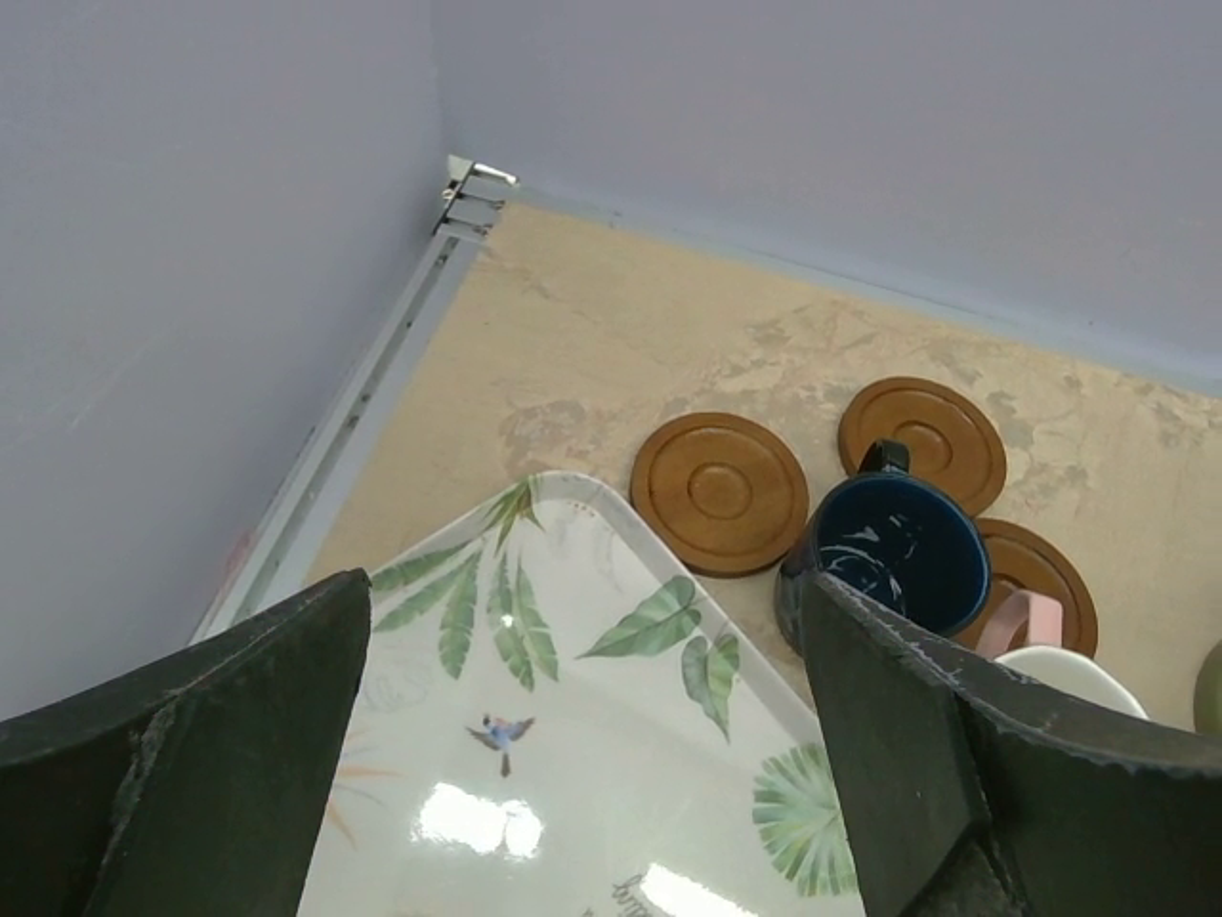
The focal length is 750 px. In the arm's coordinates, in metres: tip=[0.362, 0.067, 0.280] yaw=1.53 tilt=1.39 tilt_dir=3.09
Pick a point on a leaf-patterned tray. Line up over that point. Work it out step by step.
Leaf-patterned tray: pixel (575, 744)
Going straight down, the gripper lands at: (556, 786)
Error right in the image ≈ 0.008 m
Error up in the image ≈ 0.020 m
Image right, in the arm's axes = (cos(yaw), sin(yaw)) = (cos(1.53), sin(1.53)) = (0.041, 0.999)
Image up, in the arm's axes = (-sin(yaw), cos(yaw)) = (-0.999, 0.041)
Move = error right · image right + error up · image up = 0.008 · (0.041, 0.999) + 0.020 · (-0.999, 0.041) = (-0.020, 0.009) m
Target = tip + move = (0.362, 0.067) + (-0.020, 0.009) = (0.342, 0.076) m
Length of the move = √((-0.020)² + 0.009²) = 0.022 m
Lined up already (within 0.02 m)? 0.022 ≥ 0.02, so no
